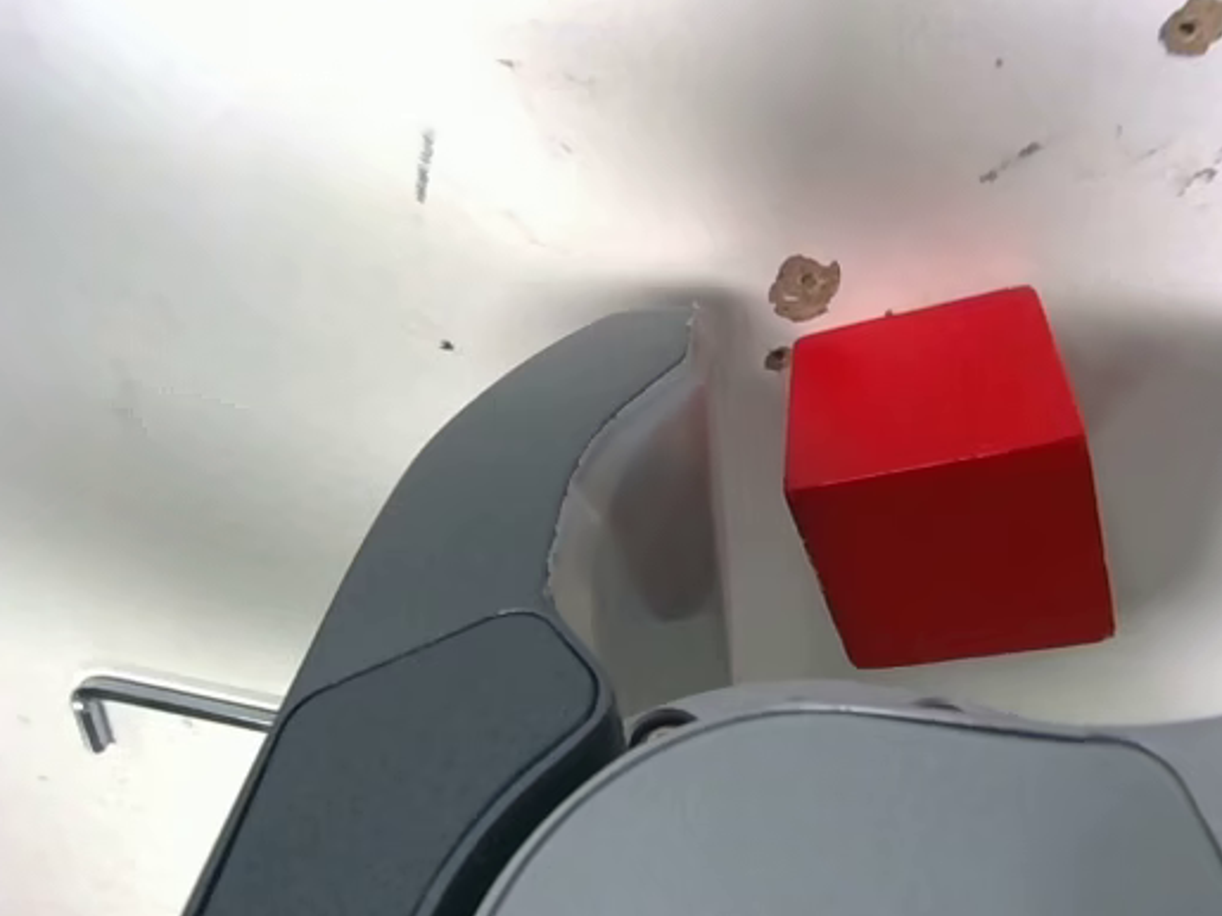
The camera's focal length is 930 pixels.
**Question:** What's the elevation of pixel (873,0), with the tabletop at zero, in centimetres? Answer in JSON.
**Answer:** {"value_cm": 0.0}

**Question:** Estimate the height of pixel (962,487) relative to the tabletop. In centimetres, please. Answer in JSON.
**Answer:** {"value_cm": 4.1}

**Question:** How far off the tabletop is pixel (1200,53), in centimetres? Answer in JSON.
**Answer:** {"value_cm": 0.0}

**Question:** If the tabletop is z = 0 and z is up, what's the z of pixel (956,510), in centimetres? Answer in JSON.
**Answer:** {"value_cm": 4.1}

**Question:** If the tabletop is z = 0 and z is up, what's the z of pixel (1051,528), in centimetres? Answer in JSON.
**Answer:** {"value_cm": 4.1}

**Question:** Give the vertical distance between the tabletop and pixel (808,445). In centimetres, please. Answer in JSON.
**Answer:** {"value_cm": 3.2}

